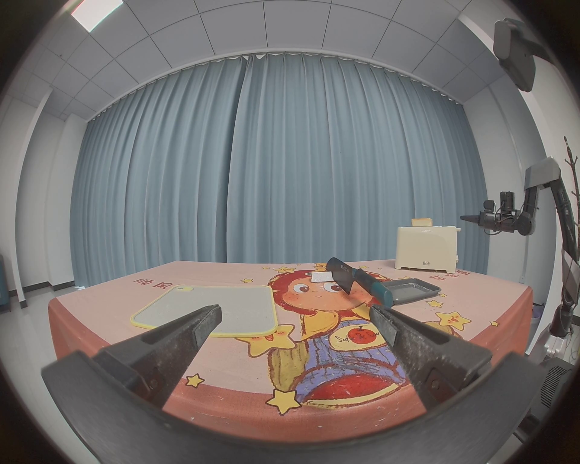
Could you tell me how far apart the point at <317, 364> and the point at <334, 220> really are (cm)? 109.2 centimeters
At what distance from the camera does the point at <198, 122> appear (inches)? 44.0 inches
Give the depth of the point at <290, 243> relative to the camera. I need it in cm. 116.1 centimeters
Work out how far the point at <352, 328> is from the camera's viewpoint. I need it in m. 0.206 meters
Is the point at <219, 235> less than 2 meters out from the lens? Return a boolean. true
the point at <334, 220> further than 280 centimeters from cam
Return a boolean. false
